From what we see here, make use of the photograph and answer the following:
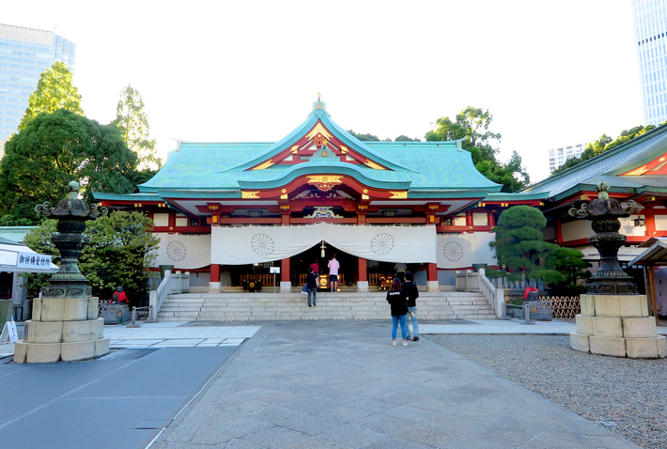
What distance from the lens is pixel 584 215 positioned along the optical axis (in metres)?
8.77

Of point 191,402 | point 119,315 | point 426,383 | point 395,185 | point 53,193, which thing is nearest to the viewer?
point 191,402

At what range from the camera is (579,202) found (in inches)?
703

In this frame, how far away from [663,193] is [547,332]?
10.9 m

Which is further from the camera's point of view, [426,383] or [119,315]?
[119,315]

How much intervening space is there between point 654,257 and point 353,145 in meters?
12.4

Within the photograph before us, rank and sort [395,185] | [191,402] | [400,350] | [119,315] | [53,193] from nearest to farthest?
[191,402]
[400,350]
[119,315]
[395,185]
[53,193]

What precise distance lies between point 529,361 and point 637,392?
195cm

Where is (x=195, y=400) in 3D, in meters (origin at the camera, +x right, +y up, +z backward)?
(-1.61, -2.06, -4.57)

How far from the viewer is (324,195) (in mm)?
17562

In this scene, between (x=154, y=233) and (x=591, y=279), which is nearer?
(x=591, y=279)

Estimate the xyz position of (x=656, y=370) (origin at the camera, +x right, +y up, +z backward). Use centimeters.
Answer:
(524, -237, -635)

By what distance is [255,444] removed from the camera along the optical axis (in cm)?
332

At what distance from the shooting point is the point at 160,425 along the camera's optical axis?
3836mm

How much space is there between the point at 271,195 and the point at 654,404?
13.6m

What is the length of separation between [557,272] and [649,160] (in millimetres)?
9284

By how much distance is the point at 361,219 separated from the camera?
17.2m

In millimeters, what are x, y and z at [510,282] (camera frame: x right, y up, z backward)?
(7255, -2367, -16031)

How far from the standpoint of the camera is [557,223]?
2002 centimetres

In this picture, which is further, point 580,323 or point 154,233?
point 154,233

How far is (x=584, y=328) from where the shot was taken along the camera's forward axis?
8.08 meters

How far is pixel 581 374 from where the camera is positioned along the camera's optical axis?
6.05 metres

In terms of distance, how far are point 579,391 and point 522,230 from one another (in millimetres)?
11659
